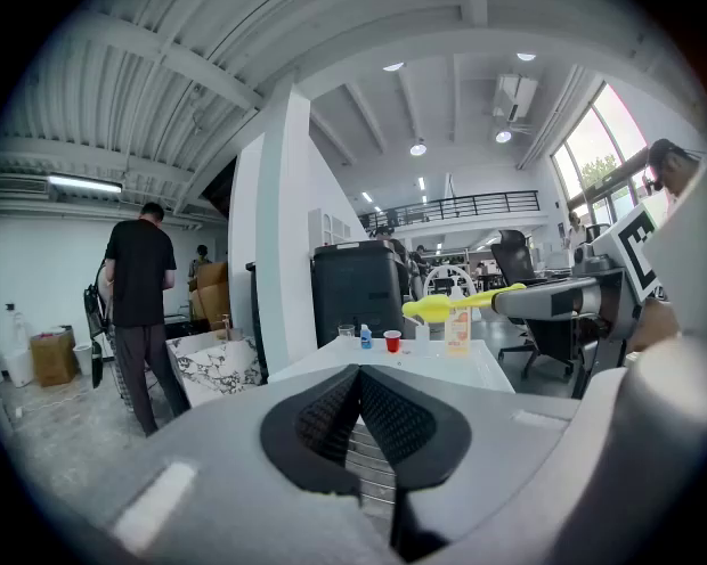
Q: Assess if point (x=368, y=359) is at a larger distance from the camera than point (x=332, y=260).
A: no
Q: Which lies at a shorter distance from the camera: point (x=398, y=161) or point (x=342, y=284)? Tell me briefly.
A: The nearer to the camera, of point (x=398, y=161) and point (x=342, y=284), is point (x=342, y=284).
Q: Give me the depth of point (x=278, y=165). Answer in centimetres. No need to be exact. Tell me briefly.
A: The camera sees point (x=278, y=165) at a depth of 80 centimeters.
